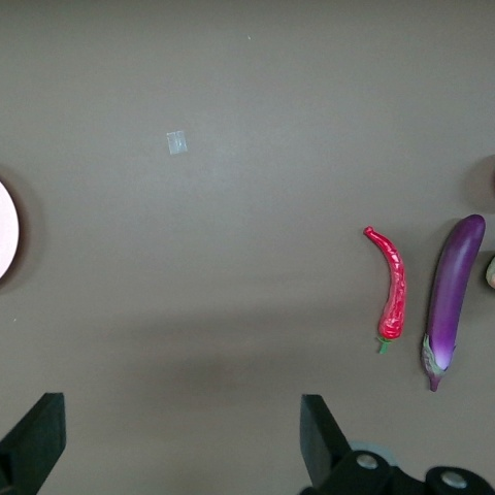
Okay, and how long is the purple eggplant?
Answer:
I make the purple eggplant about 0.226 m.
What distance separates the red chili at pixel [390, 325] from the purple eggplant at pixel [457, 258]?
Answer:
It comes to 0.123 m.
